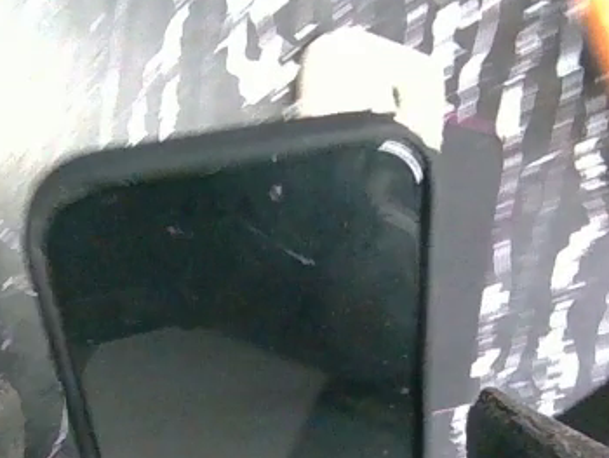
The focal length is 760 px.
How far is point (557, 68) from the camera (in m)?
0.435
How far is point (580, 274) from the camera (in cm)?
50.0
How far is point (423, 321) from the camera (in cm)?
15.1
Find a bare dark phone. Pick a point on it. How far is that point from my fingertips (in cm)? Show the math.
Where the fingertips would meet: at (242, 402), depth ≈ 14.9 cm
Bare dark phone: at (228, 244), depth ≈ 12.8 cm
Forward = object depth − fingertip depth = 12.8 − 14.9 = -2.1 cm
Right of the fingertips ≈ -0.2 cm
Down from the fingertips ≈ -2.9 cm
Total distance = √(forward² + right² + down²) = √((-2.1)² + (-0.2)² + (-2.9)²) = 3.6 cm
